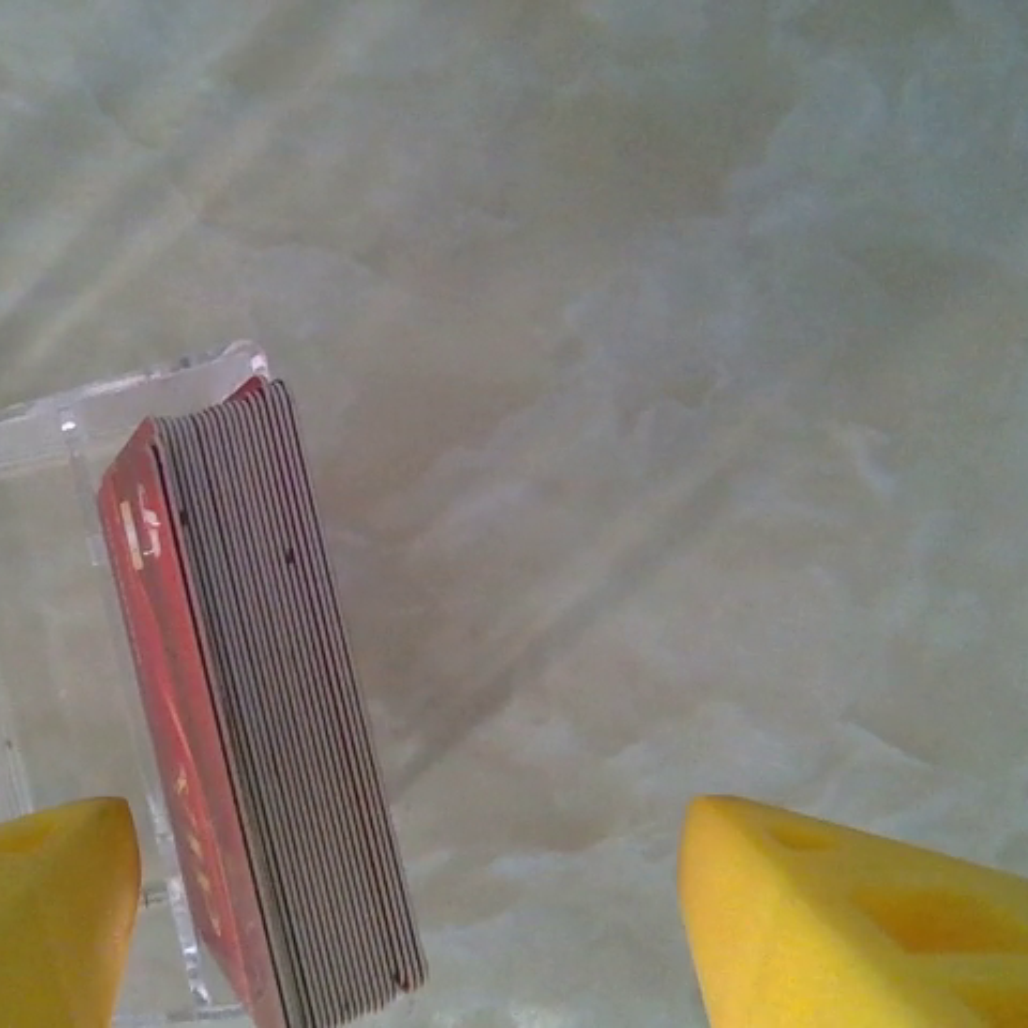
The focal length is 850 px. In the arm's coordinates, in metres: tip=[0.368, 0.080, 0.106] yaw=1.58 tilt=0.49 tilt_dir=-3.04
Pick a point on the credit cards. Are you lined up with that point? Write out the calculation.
Credit cards: pixel (264, 731)
Spot straight below the gripper: (424, 694)
Gap right in the image ≈ -0.020 m
Gap up in the image ≈ 0.009 m, after correcting for the viewing angle (in raw pixels, the point is below the landing spot)
Image right, in the arm's axes = (cos(yaw), sin(yaw)) = (cos(1.58), sin(1.58)) = (-0.009, 1.000)
Image up, in the arm's axes = (-sin(yaw), cos(yaw)) = (-1.000, -0.009)
Move = gap right × image right + gap up × image up = -0.020 × (-0.009, 1.000) + 0.009 × (-1.000, -0.009) = (-0.009, -0.020) m
Target = tip + move = (0.368, 0.080) + (-0.009, -0.020) = (0.359, 0.060) m
Length of the move = √((-0.009)² + (-0.020)²) = 0.022 m
Lined up (within 0.02 m)? 0.022 ≥ 0.02, so no
